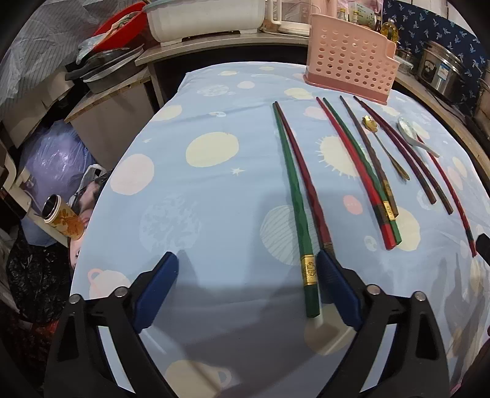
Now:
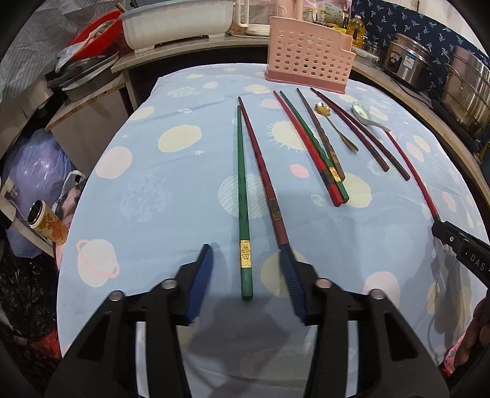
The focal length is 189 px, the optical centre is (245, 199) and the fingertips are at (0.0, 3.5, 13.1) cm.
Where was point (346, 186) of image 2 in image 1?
[399, 225]
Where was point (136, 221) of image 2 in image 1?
[158, 255]
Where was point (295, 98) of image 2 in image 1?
[340, 108]
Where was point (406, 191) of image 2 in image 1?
[449, 227]
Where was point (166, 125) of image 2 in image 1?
[196, 130]
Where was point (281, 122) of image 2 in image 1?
[330, 137]
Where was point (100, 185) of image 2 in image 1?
[116, 202]
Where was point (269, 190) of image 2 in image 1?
[323, 232]
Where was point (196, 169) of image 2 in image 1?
[234, 194]
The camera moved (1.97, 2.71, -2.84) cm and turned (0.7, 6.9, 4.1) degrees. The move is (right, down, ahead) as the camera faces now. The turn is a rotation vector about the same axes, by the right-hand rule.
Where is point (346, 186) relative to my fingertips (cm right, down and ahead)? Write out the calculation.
Same point in image 1: (399, 225)
Lens distortion: too large to triangulate
Estimated depth ~ 16.8 cm
Right of the camera ~ 10.0 cm
Down from the camera ~ -1.2 cm
From the fingertips = (right, down, depth) - fingertips = (10.0, -1.2, 16.8) - (0.0, 3.5, 13.1) = (10.0, -4.7, 3.7) cm
If I closed now, would that point be between the fingertips? no
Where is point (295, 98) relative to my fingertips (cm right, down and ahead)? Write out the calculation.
Same point in image 1: (340, 108)
Lens distortion: too large to triangulate
Estimated depth ~ 28.1 cm
Right of the camera ~ 8.4 cm
Down from the camera ~ -17.0 cm
From the fingertips = (right, down, depth) - fingertips = (8.4, -17.0, 28.1) - (0.0, 3.5, 13.1) = (8.4, -20.5, 15.0) cm
If I closed now, would that point be between the fingertips? no
